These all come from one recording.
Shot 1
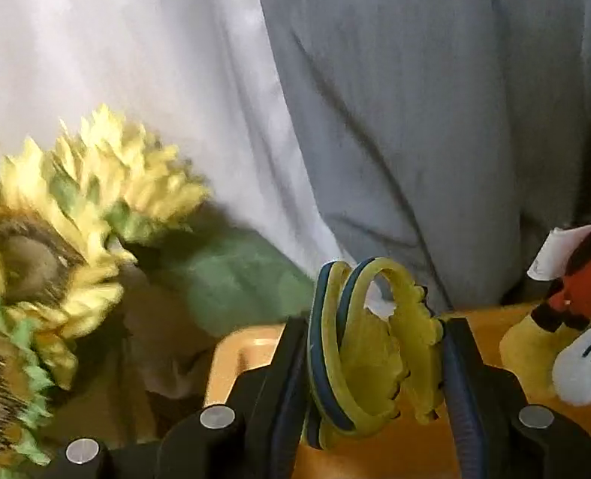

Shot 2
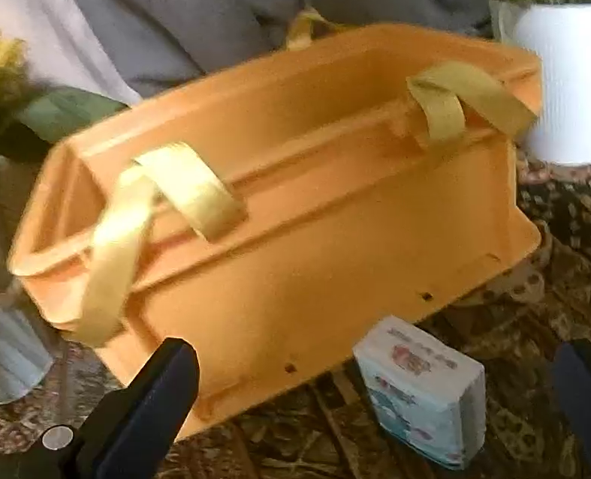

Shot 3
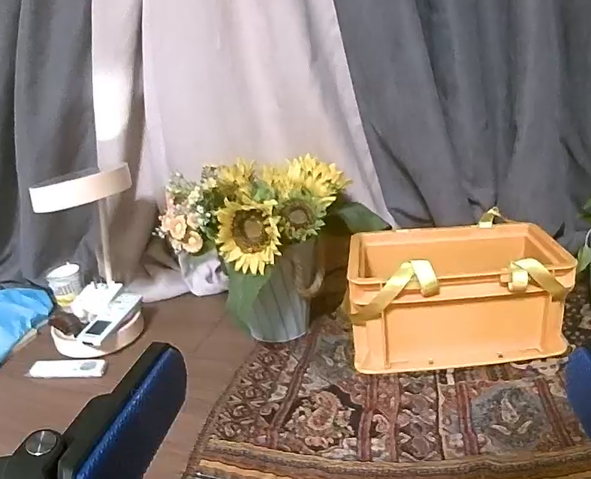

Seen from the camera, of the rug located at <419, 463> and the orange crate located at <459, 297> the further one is the orange crate.
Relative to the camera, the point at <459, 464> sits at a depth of 41.0 centimeters.
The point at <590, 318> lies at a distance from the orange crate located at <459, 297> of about 28.2 centimeters.
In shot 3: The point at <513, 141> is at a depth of 67.6 centimeters.
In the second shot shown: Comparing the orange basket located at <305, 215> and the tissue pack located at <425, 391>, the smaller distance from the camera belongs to the tissue pack.
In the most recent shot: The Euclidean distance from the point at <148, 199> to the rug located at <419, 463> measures 70.5 centimeters.
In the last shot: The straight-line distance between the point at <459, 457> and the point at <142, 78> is 79.7 centimeters.
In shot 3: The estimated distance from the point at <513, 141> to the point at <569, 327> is 31.6 centimeters.
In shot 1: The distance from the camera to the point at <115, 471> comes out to 7.3 centimeters.
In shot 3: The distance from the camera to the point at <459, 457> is 42.0 centimeters.
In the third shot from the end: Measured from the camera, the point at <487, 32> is 21.5 centimeters away.
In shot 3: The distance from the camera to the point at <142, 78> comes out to 80.4 centimeters.
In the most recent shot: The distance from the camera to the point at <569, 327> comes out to 60.7 centimeters.
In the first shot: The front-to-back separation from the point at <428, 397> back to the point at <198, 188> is 12.6 centimeters.
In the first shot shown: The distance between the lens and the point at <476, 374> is 8.7 centimeters.
